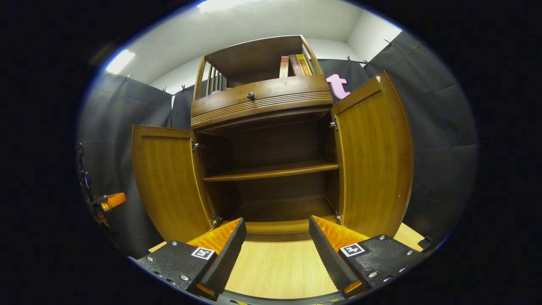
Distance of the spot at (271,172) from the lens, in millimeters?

Roughly 516 mm from the viewpoint.

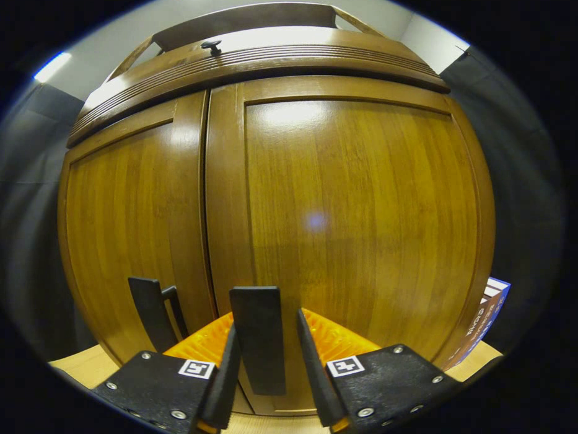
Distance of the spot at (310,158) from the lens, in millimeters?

Roughly 142 mm from the viewpoint.

